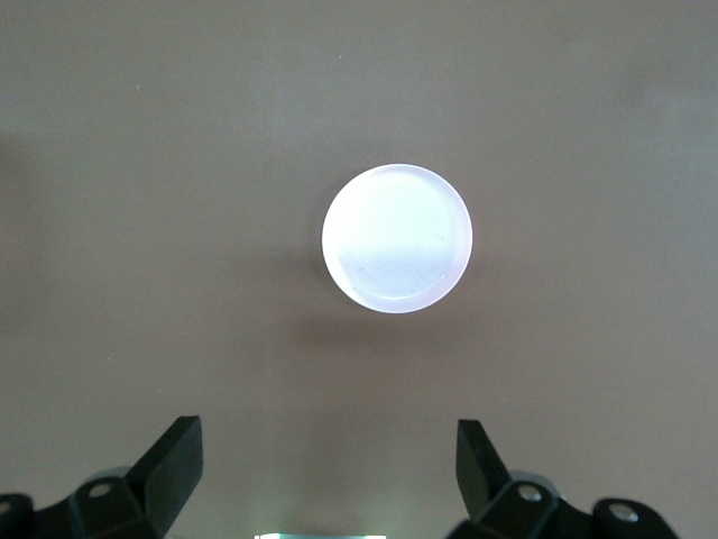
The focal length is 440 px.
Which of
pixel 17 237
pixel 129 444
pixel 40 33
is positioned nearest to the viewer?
pixel 40 33

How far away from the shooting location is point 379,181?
0.533 m

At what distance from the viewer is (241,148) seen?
527mm

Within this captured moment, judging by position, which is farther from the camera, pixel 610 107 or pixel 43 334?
pixel 43 334

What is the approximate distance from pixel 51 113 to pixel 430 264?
49.5 centimetres

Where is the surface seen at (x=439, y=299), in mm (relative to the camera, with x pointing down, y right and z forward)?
(35, 98, 552)

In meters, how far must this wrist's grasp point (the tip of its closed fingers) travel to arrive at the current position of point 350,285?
0.397

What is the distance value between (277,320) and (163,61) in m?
0.341

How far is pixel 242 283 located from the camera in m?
0.563

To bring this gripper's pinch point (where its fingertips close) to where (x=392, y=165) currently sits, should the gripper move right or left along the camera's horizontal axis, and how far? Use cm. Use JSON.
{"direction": "right", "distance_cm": 4.7}

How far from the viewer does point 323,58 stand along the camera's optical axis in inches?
19.95

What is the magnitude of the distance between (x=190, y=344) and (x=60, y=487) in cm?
30.3

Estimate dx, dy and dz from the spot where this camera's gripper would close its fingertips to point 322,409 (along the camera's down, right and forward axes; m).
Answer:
(0.132, -0.044, 0.439)

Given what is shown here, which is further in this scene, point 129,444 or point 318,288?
point 129,444

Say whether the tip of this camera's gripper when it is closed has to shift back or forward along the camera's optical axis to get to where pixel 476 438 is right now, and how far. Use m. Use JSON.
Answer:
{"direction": "back", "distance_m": 0.033}

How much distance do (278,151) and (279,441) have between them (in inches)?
15.63

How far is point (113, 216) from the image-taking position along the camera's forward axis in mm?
541

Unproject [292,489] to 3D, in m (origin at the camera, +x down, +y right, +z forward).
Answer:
(0.317, -0.101, 0.629)

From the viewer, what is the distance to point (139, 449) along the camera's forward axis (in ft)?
2.008

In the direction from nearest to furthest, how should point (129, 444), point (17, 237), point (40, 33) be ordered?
point (40, 33), point (17, 237), point (129, 444)

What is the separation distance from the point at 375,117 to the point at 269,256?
0.709 ft

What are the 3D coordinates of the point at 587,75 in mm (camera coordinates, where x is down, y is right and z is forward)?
(-234, 270, 515)

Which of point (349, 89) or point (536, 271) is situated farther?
point (536, 271)

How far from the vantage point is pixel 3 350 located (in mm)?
577

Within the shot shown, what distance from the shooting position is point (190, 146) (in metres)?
0.525

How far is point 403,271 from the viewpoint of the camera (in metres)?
0.560

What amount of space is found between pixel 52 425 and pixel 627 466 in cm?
82.7
